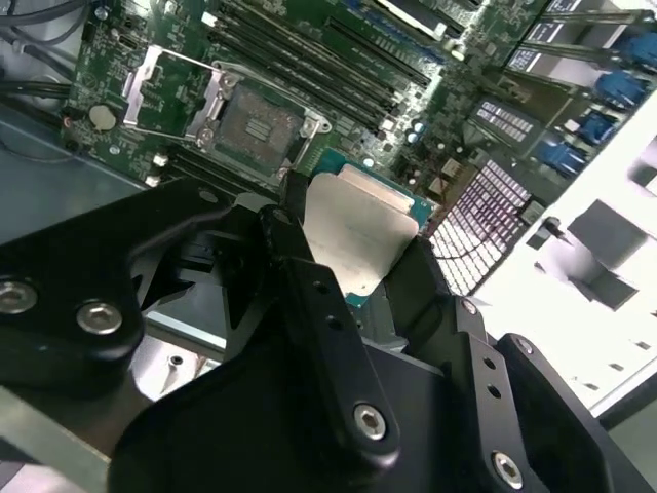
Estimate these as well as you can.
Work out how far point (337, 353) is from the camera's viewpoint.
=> The depth is 7.1 cm.
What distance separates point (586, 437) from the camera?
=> Point (586, 437) sits about 8.6 cm away.
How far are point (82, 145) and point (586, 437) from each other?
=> My estimate is 38.4 cm.
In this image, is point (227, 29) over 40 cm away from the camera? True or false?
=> False.
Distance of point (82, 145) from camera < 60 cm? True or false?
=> True.
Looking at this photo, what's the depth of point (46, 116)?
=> Looks like 34.1 cm.
